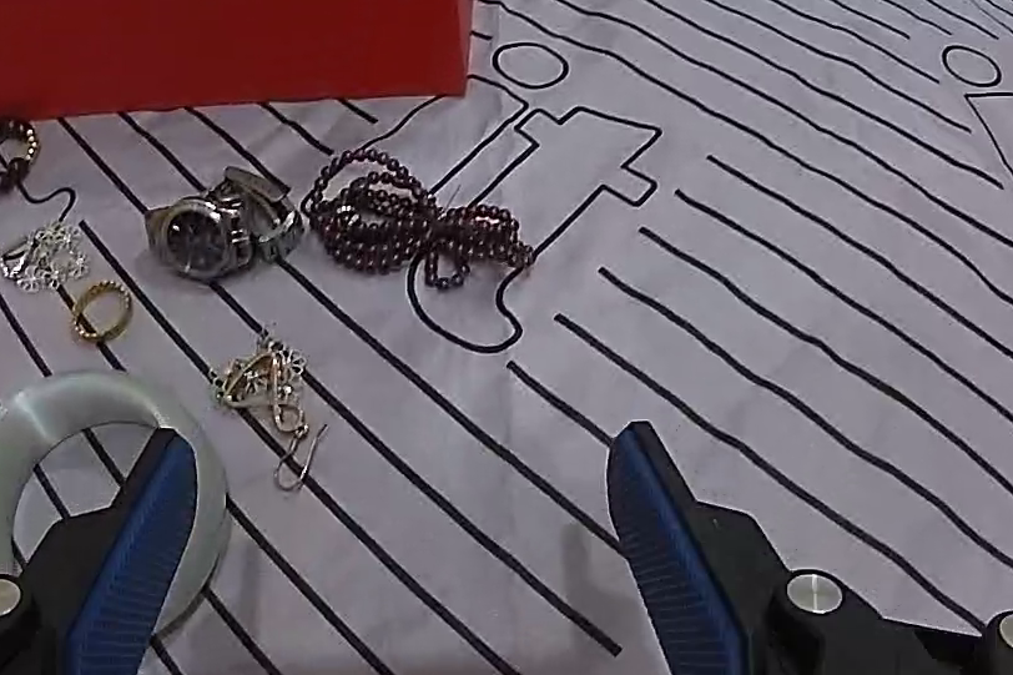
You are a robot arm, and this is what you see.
Query: For horizontal centring in the photo, must the watch seen at (213, 236) travel left or right?
Result: right
Query: Is the watch seen at (213, 236) less wide than 60 millimetres? (yes/no)
Result: yes
